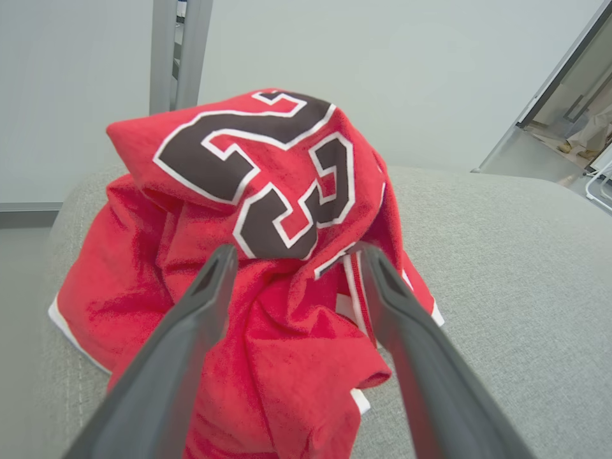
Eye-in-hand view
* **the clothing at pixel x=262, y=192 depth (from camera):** 13 cm
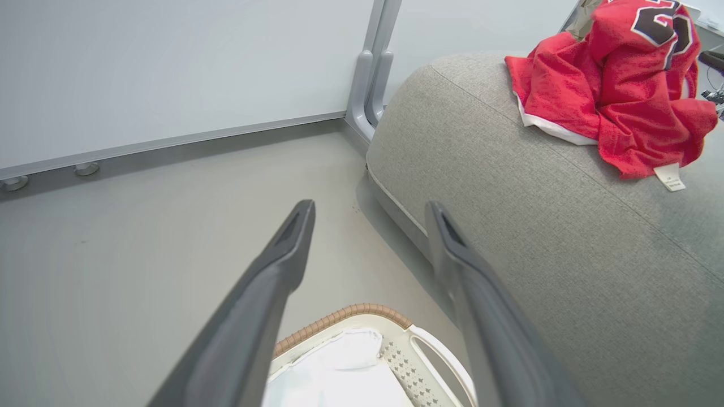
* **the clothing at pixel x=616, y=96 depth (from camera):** 31 cm
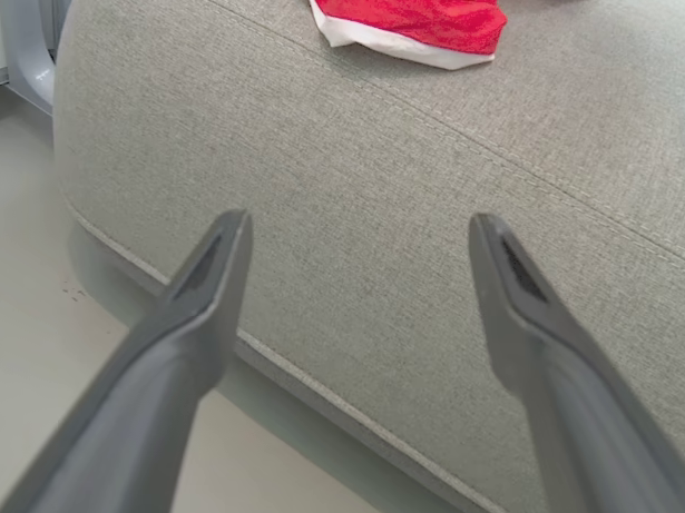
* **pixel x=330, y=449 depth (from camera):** 48 cm
